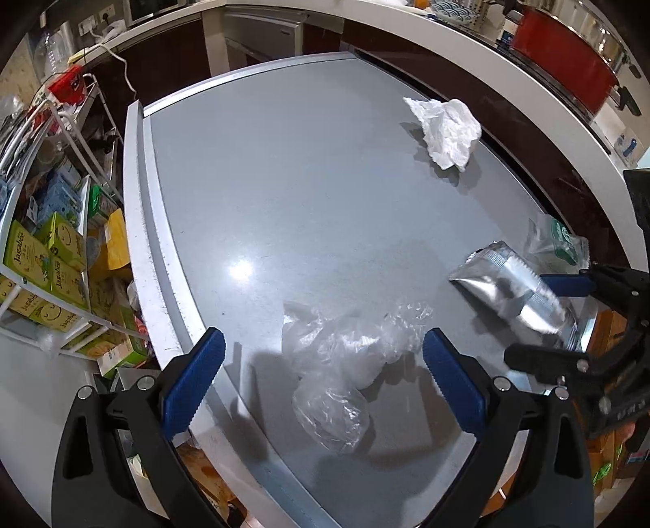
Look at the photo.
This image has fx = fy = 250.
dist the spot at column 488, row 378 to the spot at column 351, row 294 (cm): 9.8
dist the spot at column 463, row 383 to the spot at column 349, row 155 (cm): 19.4
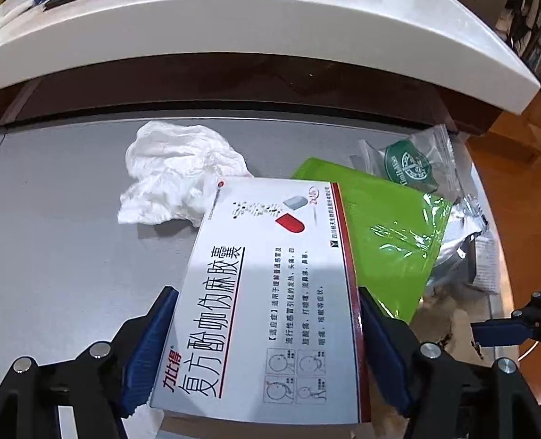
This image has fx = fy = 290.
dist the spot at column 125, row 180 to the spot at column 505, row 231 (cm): 165.2
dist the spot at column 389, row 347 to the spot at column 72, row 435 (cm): 20.0
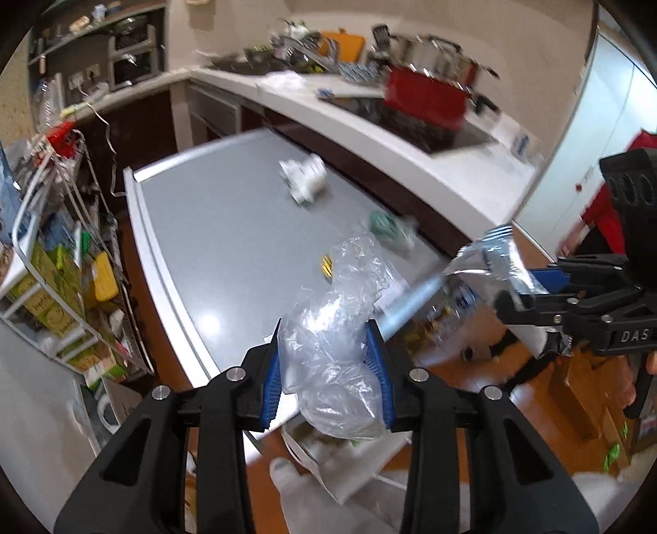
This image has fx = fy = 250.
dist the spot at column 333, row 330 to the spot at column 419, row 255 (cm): 31.7
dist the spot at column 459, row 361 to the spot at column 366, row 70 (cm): 124.6
